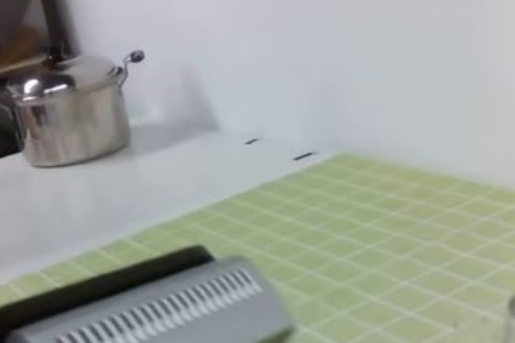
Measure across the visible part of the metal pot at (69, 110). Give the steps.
Actual size ~ 17.1 cm
Edge pixels: (64, 61), (85, 160)
Size in pixels = sqrt((85 - 64)**2 + (160 - 61)**2) = 101 px
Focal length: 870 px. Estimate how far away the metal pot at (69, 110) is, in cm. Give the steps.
Distance = focal length * actual size / size in pixels = 870 * 17.1 / 101 = 147.3 cm
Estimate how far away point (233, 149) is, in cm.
136.6
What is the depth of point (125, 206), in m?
1.194
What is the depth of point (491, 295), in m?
0.769
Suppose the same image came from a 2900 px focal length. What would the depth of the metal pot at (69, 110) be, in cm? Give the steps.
Distance = focal length * actual size / size in pixels = 2900 * 17.1 / 101 = 491.0 cm
